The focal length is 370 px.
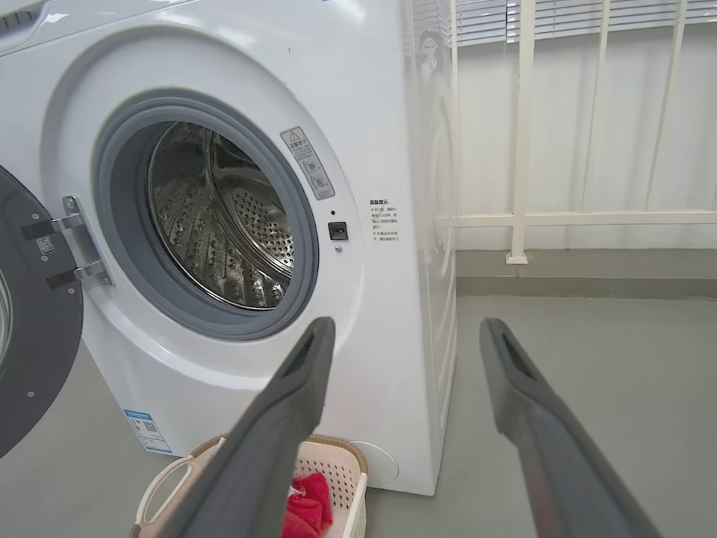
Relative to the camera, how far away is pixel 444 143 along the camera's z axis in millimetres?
615

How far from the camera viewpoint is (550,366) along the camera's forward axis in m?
0.89

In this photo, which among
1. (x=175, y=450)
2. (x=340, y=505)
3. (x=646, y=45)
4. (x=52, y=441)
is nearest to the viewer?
(x=340, y=505)

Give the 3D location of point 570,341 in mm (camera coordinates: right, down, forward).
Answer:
(604, 206, 973)

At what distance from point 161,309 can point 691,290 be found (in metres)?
1.47

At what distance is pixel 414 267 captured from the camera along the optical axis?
0.43 metres

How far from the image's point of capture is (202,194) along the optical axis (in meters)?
0.89

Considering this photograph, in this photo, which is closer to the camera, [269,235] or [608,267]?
[269,235]

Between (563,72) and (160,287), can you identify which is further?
(563,72)

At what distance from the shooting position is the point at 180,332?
631 mm

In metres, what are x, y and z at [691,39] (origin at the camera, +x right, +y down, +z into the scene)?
(1.023, -0.714, 1.040)

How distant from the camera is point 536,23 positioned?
1146mm

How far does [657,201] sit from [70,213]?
1631 mm

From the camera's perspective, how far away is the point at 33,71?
504mm

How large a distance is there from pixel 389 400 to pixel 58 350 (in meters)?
0.50

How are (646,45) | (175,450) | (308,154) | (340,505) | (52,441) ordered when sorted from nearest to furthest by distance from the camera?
1. (308,154)
2. (340,505)
3. (175,450)
4. (52,441)
5. (646,45)

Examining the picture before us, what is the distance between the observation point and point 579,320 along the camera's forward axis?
3.510 feet

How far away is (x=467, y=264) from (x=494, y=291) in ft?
0.49

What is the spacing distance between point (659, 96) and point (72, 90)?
4.991 ft

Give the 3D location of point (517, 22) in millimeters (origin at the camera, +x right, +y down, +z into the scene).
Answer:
(508, -791, 1168)

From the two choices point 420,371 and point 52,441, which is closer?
point 420,371

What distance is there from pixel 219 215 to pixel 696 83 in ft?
4.89

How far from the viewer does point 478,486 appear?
61.0cm
